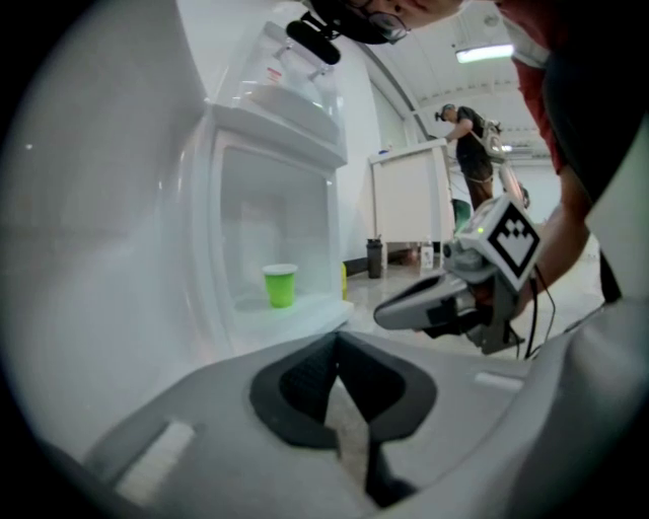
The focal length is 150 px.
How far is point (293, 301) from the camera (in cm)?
31.3
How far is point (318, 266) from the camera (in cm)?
36.7
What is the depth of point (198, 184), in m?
0.126
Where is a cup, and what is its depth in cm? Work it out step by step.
Pixel: (281, 286)
Endpoints: (266, 286), (294, 286)
Size in pixels = 294 - 266 = 28 px
Real size ≈ 5.5 cm
Distance = focal length · real size / size in pixels = 150 · 5.5 / 28 = 29.5 cm
